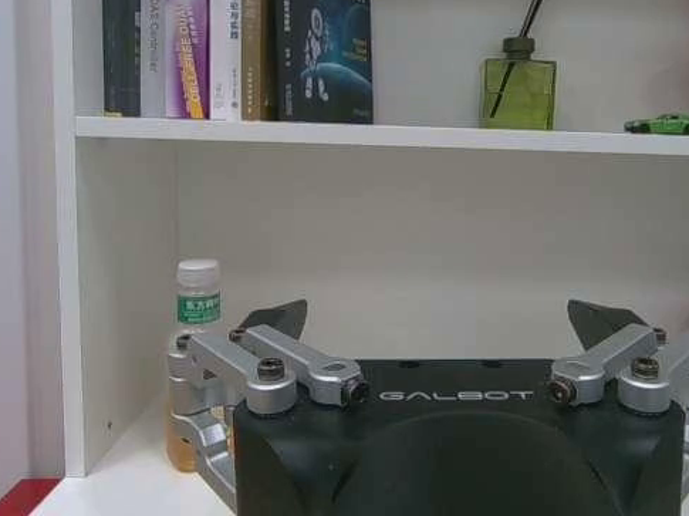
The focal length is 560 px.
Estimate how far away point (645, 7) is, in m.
0.739
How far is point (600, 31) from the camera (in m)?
0.742
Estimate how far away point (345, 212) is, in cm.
75.5
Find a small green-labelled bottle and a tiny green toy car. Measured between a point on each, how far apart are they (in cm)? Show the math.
Small green-labelled bottle: pixel (519, 83), depth: about 70.7 cm
Tiny green toy car: pixel (668, 124), depth: about 59.1 cm
Gap in the image plane: about 15.1 cm
Depth gap = 70.7 - 59.1 = 11.6 cm
Straight-line distance = sqrt(gap in the image plane^2 + depth gap^2) = sqrt(15.1^2 + 11.6^2) = 19.0 cm
